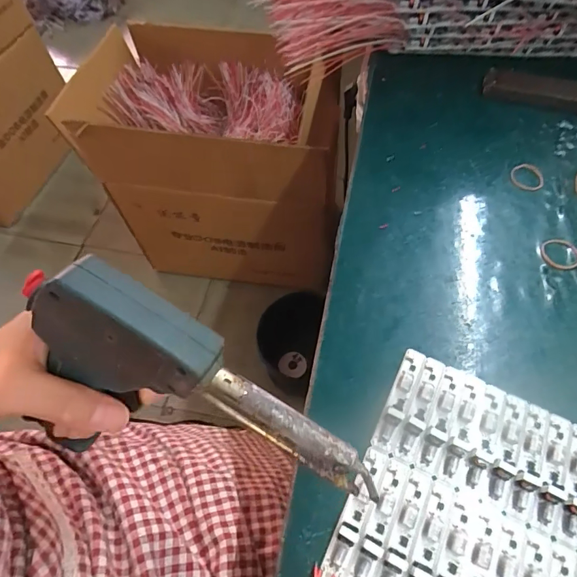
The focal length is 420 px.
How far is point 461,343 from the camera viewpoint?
0.994 feet

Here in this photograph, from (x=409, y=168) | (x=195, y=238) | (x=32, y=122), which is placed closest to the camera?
(x=409, y=168)

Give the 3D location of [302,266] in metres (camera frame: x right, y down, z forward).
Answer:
(0.037, -0.055, 1.016)

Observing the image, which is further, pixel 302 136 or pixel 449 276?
pixel 302 136

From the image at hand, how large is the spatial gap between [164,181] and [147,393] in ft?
2.192

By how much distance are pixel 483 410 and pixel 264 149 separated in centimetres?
55.7

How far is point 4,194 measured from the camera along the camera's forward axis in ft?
4.242

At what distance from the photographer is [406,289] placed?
0.328 meters

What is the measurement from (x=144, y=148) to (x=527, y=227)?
655mm

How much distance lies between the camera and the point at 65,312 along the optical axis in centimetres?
19.7

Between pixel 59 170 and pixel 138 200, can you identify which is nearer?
pixel 138 200

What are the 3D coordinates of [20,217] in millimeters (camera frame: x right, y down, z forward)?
(-810, -220, 1329)

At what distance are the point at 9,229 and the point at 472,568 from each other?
1.482 meters

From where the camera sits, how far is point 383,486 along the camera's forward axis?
0.861 ft

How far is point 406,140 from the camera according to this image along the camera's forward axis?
40.4 cm

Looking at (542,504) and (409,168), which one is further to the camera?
(409,168)

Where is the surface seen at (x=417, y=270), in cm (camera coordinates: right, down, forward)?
(10.7, -1.5, 33.5)

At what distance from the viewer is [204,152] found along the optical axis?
741 mm

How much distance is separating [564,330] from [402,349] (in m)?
0.127

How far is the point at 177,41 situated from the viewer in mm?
872

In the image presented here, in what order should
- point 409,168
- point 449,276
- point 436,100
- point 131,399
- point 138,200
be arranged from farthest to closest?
point 138,200 → point 436,100 → point 409,168 → point 449,276 → point 131,399

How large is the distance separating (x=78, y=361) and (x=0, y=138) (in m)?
1.338

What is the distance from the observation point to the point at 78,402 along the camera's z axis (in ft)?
0.726
